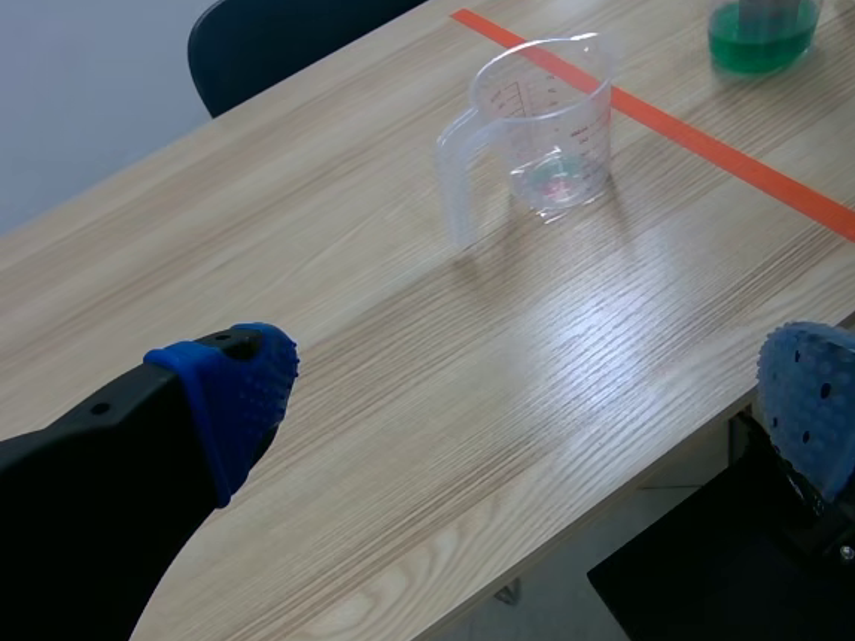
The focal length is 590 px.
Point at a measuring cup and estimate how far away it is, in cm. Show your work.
Location: (548, 130)
Opposite edges: (436, 157), (610, 122)
Apparent size = √((610 - 436)² + (157 - 122)²) = 177 px
Physical size ≈ 11.3 cm
Depth = focal length · physical size / apparent size = 590 · 11.3 / 177 = 37.7 cm
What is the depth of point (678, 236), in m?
0.372
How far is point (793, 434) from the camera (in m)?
0.097
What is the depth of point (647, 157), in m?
0.424
